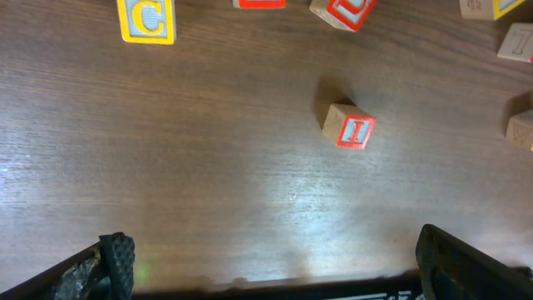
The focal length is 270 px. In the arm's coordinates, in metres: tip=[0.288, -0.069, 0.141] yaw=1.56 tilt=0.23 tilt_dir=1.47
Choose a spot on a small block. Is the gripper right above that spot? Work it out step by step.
Small block: at (517, 46)
Going straight down, the gripper lands at: (225, 108)
Offset right in the picture ≈ 0.269 m
Offset up in the picture ≈ 0.049 m
Picture right, in the arm's axes = (cos(yaw), sin(yaw)) = (cos(1.56), sin(1.56)) = (0.011, 1.000)
Picture up, in the arm's axes = (-sin(yaw), cos(yaw)) = (-1.000, 0.011)
Move = offset right · picture right + offset up · picture up = 0.269 · (0.011, 1.000) + 0.049 · (-1.000, 0.011) = (-0.046, 0.270) m
Target = tip + move = (0.288, -0.069) + (-0.046, 0.270) = (0.242, 0.201) m
Length of the move = √((-0.046)² + 0.270²) = 0.274 m
Lined up (within 0.02 m)? 0.274 ≥ 0.02, so no
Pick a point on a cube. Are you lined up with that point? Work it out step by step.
Cube: at (345, 12)
Going straight down, the gripper lands at: (225, 108)
Offset right in the picture ≈ 0.082 m
Offset up in the picture ≈ 0.074 m
Picture right, in the arm's axes = (cos(yaw), sin(yaw)) = (cos(1.56), sin(1.56)) = (0.011, 1.000)
Picture up, in the arm's axes = (-sin(yaw), cos(yaw)) = (-1.000, 0.011)
Move = offset right · picture right + offset up · picture up = 0.082 · (0.011, 1.000) + 0.074 · (-1.000, 0.011) = (-0.073, 0.083) m
Target = tip + move = (0.288, -0.069) + (-0.073, 0.083) = (0.215, 0.014) m
Length of the move = √((-0.073)² + 0.083²) = 0.111 m
Lined up (within 0.02 m)? 0.111 ≥ 0.02, so no
